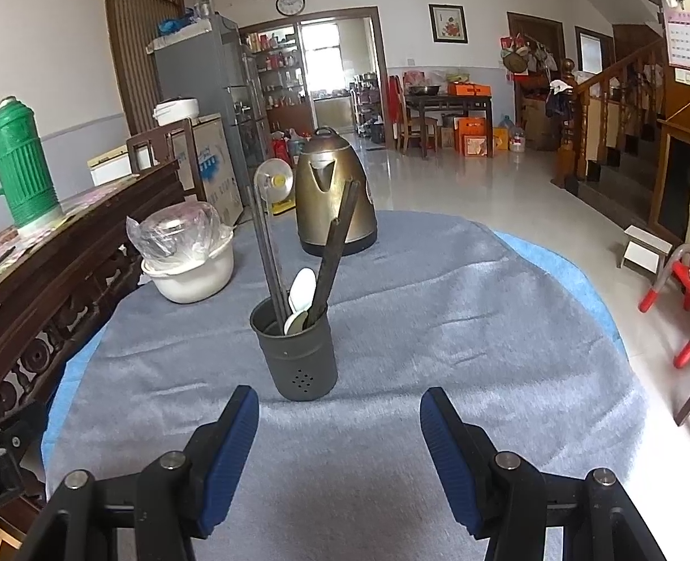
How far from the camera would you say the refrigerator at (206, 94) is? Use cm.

Around 248 cm.

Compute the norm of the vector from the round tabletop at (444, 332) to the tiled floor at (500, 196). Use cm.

256 cm or so.

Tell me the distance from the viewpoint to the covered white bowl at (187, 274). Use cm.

Approximately 54 cm.

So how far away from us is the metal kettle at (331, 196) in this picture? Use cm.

It's roughly 61 cm from the lens.

